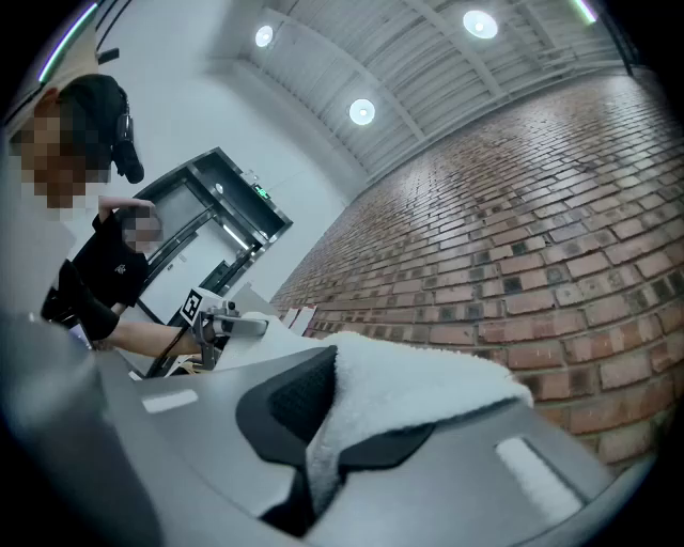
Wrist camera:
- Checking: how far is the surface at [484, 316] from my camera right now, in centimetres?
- Around 30.2 cm
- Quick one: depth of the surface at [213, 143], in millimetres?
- Around 2057 mm
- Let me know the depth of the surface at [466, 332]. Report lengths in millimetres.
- Around 313 mm
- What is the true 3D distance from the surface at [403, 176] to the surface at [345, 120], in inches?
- Around 129.9 in
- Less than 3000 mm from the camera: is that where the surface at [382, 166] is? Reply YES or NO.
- NO
